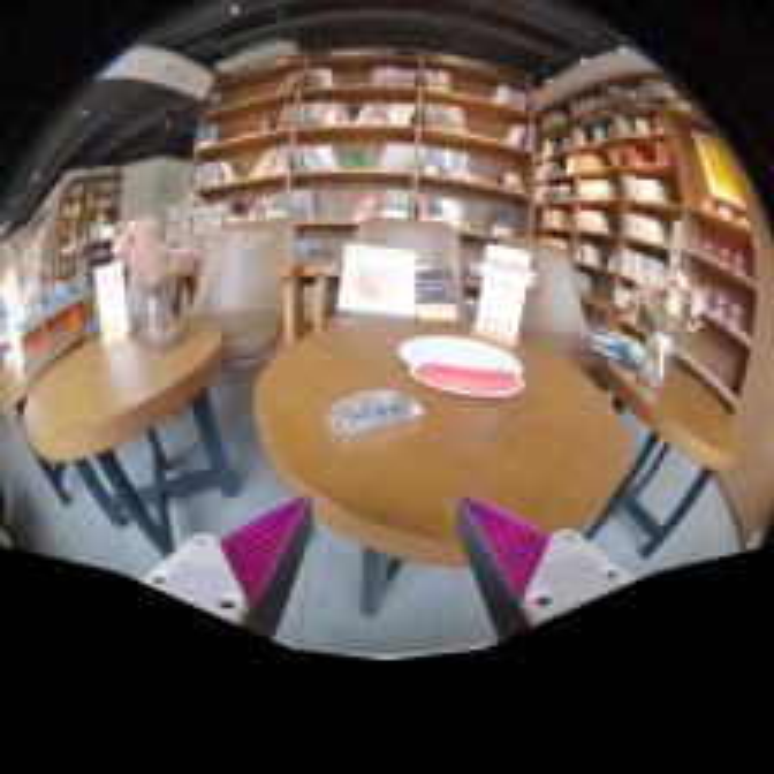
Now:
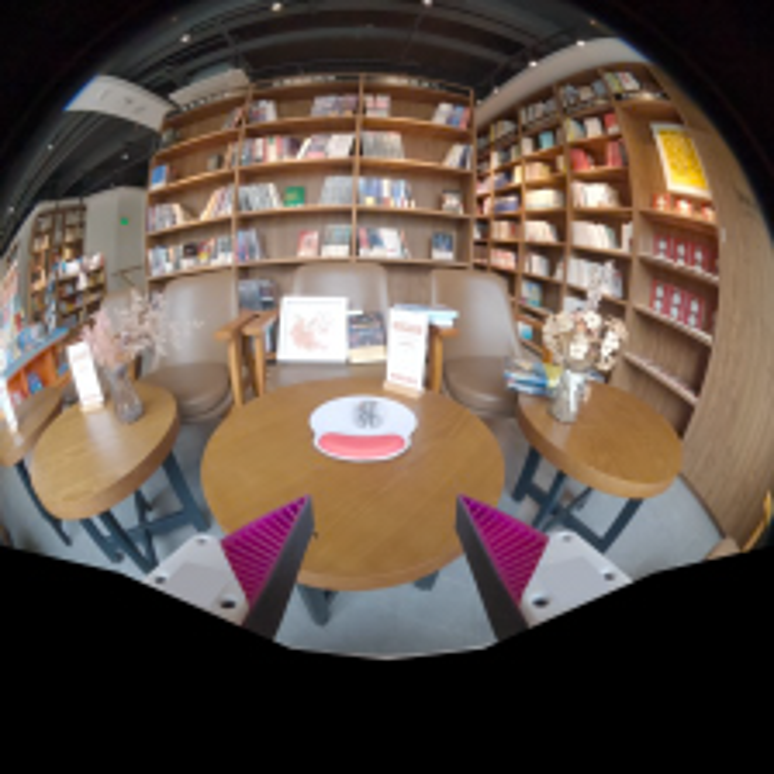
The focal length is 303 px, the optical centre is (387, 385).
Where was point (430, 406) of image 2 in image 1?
[528, 353]
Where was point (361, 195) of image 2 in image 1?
[422, 163]
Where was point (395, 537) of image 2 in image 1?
[541, 484]
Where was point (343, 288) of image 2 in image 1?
[412, 242]
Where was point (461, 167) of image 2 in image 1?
[521, 147]
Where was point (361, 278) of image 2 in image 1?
[430, 234]
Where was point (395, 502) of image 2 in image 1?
[528, 443]
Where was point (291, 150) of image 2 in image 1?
[350, 115]
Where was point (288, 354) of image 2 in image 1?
[350, 303]
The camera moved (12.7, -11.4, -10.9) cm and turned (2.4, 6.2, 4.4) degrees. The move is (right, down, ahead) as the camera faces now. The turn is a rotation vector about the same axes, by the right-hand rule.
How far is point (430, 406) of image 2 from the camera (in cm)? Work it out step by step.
Same point in image 1: (528, 353)
Lens distortion: too large to triangulate
Depth by eye ≈ 75.8 cm
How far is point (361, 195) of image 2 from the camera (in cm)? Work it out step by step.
Same point in image 1: (422, 163)
Lens distortion: too large to triangulate
Depth by eye ≈ 183.7 cm
